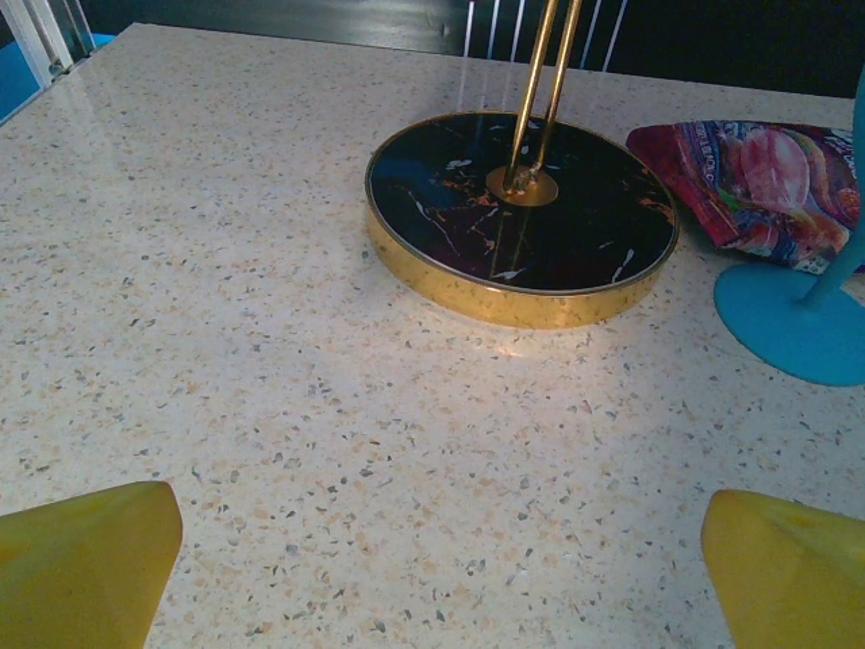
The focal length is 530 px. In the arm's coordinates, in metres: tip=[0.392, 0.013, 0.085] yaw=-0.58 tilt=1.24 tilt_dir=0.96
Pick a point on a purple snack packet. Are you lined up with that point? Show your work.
Purple snack packet: pixel (757, 183)
Where the gripper would land if lowered vertically: (415, 628)
Gap right in the picture ≈ 0.172 m
Gap up in the picture ≈ 0.208 m
Picture right, in the arm's axes = (cos(yaw), sin(yaw)) = (cos(-0.58), sin(-0.58)) = (0.836, -0.548)
Picture up, in the arm's axes = (-sin(yaw), cos(yaw)) = (0.548, 0.836)
Move = gap right × picture right + gap up × picture up = 0.172 × (0.836, -0.548) + 0.208 × (0.548, 0.836) = (0.258, 0.080) m
Target = tip + move = (0.392, 0.013) + (0.258, 0.080) = (0.650, 0.093) m
Length of the move = √(0.258² + 0.080²) = 0.270 m
Lined up (within 0.02 m)? 0.270 ≥ 0.02, so no
